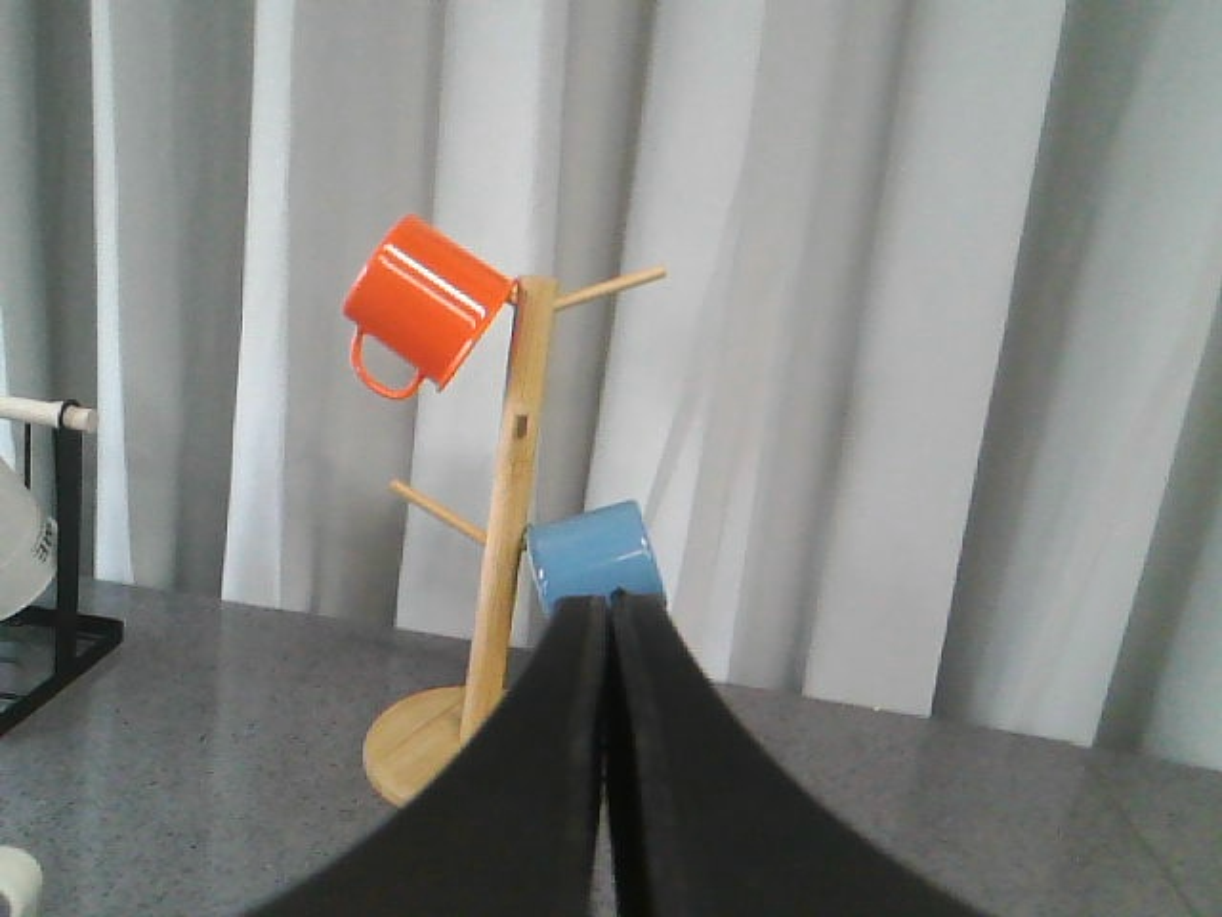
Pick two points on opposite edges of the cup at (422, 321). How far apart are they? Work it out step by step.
Physical size ≈ 6.8 cm
Endpoints: (358, 279), (468, 351)
Apparent size = sqrt((468 - 358)^2 + (351 - 279)^2) = 131 px
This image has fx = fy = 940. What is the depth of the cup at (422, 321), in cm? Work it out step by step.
Depth = focal length * physical size / apparent size = 940 * 6.8 / 131 = 48.8 cm
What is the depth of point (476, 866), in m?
0.064
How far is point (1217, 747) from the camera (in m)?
0.690
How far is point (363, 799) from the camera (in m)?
0.524
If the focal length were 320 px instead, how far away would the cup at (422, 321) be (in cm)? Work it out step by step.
Depth = focal length * physical size / apparent size = 320 * 6.8 / 131 = 16.6 cm
